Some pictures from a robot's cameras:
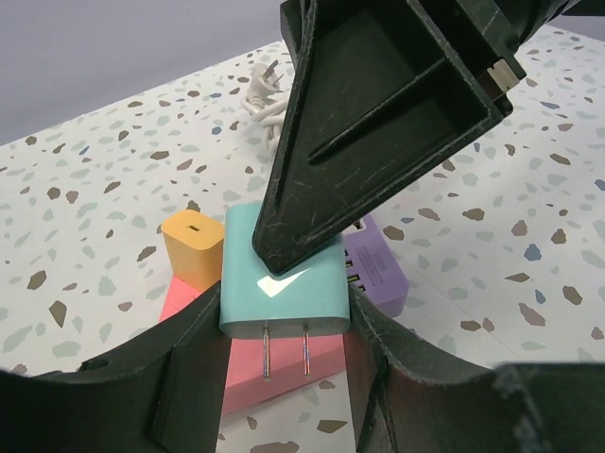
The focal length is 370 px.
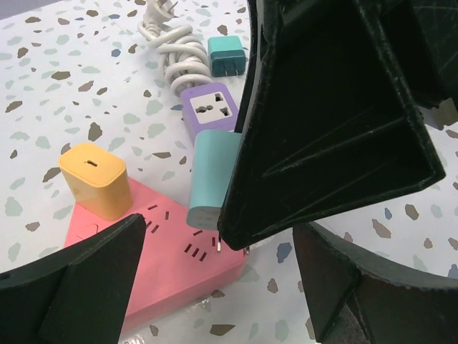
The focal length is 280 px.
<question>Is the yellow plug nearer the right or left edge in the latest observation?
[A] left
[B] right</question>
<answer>A</answer>
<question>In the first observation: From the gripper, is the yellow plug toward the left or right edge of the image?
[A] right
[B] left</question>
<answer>B</answer>
